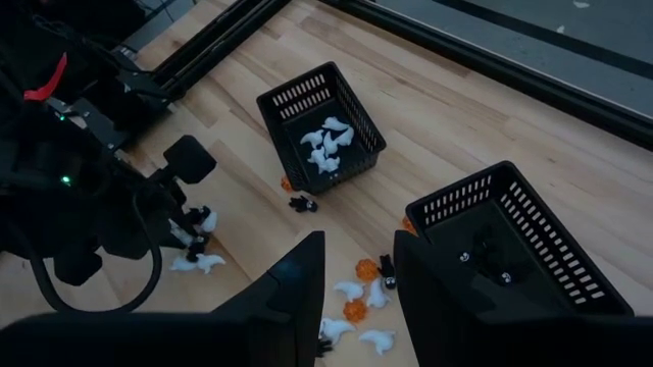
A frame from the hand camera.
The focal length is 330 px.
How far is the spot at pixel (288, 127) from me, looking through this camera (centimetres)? 46.6 centimetres.
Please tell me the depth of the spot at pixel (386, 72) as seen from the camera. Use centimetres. Estimated at 47.5 centimetres.
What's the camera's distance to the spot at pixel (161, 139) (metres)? Close to 0.521 metres.
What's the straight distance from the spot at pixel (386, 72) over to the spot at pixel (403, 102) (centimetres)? roughly 6.0 centimetres
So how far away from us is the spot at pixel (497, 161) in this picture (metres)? Estimated at 0.379 metres.
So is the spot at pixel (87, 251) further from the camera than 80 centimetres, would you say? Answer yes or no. No
